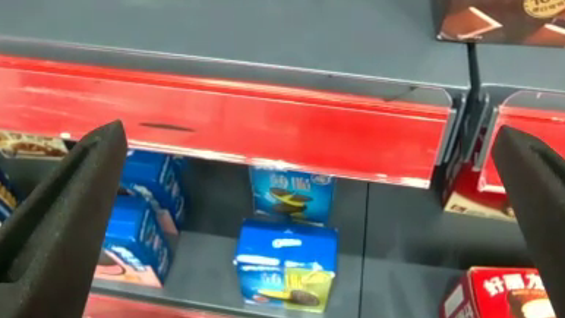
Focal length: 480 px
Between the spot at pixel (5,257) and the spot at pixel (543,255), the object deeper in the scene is the spot at pixel (543,255).
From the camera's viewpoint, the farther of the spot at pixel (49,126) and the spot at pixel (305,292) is the spot at pixel (305,292).
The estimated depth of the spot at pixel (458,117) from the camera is 21.0 centimetres.
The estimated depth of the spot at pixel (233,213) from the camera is 58.9 centimetres.
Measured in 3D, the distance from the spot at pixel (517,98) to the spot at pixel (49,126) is 21.9 centimetres.
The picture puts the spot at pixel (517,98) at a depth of 20.2 centimetres.
